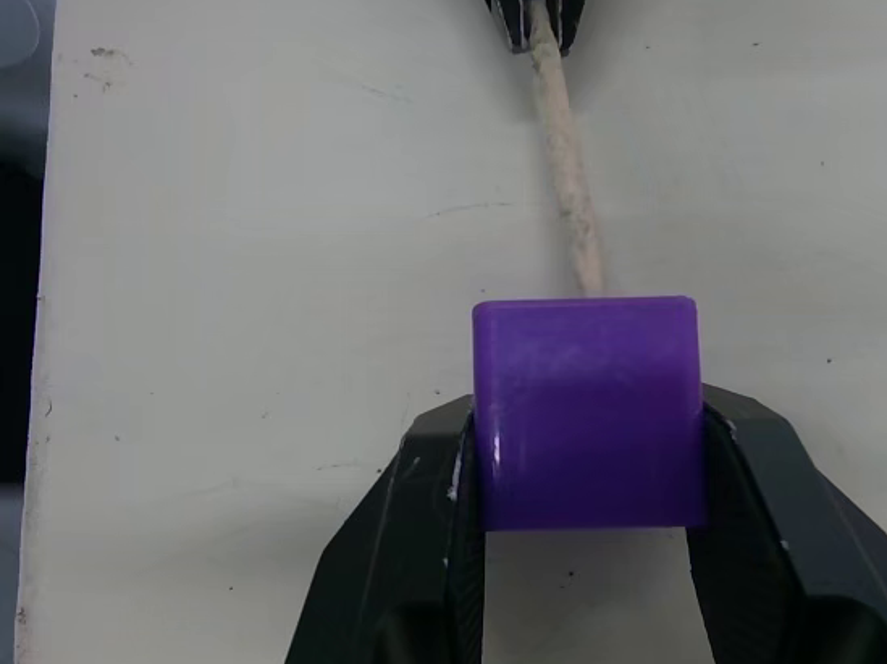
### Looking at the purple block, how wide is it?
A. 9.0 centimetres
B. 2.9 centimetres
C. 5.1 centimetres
B

